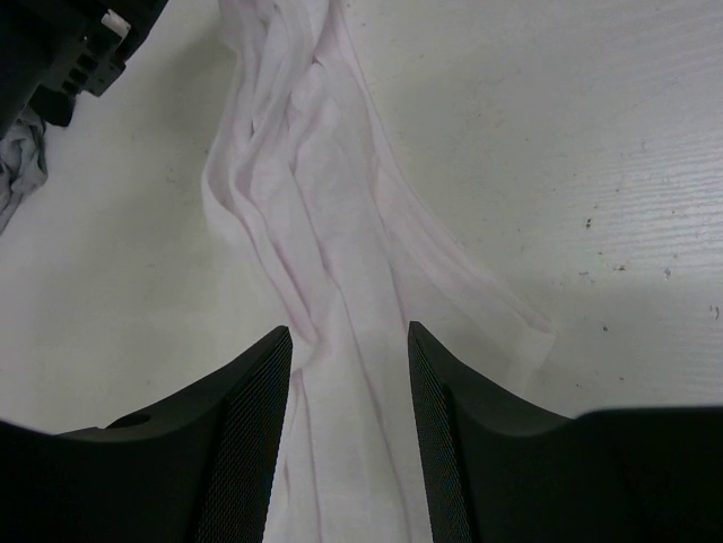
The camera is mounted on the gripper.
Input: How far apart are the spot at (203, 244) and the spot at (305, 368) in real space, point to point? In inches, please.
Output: 4.5 inches
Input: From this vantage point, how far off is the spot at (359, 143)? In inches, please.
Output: 8.9 inches
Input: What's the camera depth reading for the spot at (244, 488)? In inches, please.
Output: 3.7 inches
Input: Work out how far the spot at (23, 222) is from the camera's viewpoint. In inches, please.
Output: 17.9 inches
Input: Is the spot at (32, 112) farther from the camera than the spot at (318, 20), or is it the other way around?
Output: the spot at (32, 112)
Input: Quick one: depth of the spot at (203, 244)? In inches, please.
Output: 11.6 inches
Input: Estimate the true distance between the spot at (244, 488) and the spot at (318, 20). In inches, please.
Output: 9.3 inches
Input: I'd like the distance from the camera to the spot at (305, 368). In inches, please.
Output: 9.7 inches
